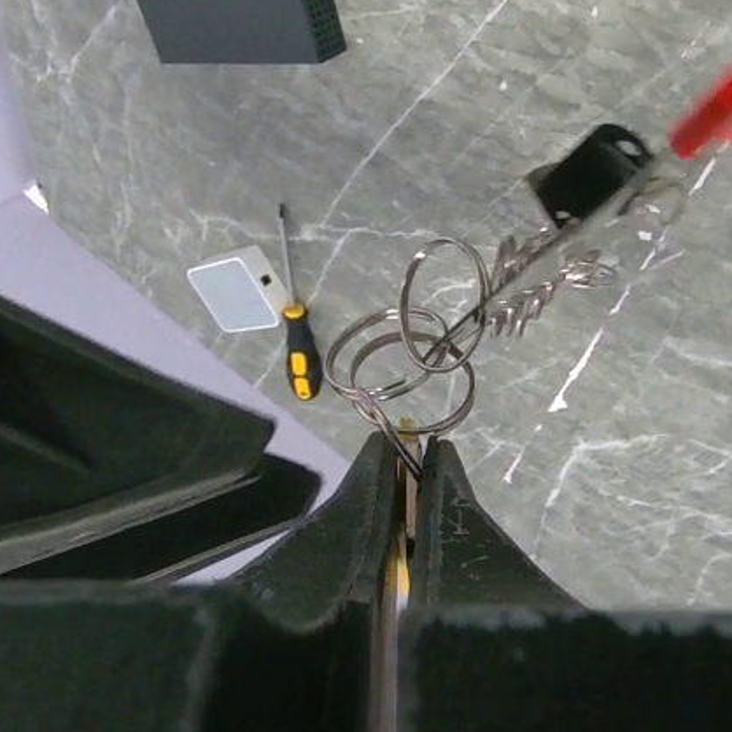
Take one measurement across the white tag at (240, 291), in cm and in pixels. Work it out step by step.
Real size ≈ 7.5 cm
Endpoints: (219, 256), (264, 329)
Size in the image = sqrt((264 - 219)^2 + (329 - 256)^2) = 86 px
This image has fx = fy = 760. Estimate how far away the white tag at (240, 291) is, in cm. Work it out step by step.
Distance = focal length * real size / size in the image = 760 * 7.5 / 86 = 66.3 cm
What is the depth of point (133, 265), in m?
0.810
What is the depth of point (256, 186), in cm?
59.5
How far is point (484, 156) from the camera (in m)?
0.444
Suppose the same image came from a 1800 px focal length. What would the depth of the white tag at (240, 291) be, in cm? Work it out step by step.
Distance = focal length * real size / size in the image = 1800 * 7.5 / 86 = 157.0 cm
